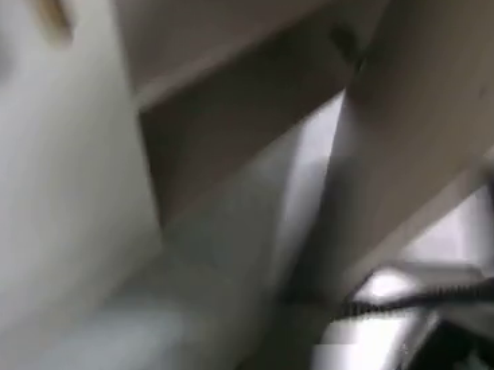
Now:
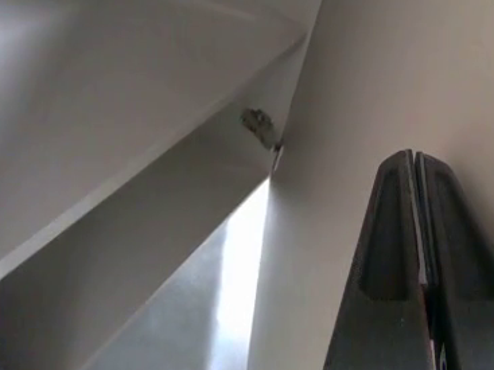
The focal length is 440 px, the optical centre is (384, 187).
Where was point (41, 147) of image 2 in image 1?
[209, 9]
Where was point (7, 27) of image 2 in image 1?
out of view
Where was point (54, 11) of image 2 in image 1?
out of view
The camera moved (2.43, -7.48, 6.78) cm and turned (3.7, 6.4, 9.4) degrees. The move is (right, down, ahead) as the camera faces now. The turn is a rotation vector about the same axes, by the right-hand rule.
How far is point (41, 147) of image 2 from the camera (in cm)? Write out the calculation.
In image 1: (209, 9)
Lens distortion: too large to triangulate
Depth by eye ≈ 30.8 cm
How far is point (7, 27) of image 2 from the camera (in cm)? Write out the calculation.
In image 1: out of view, so can't triangulate
Depth by eye ≈ 35.0 cm
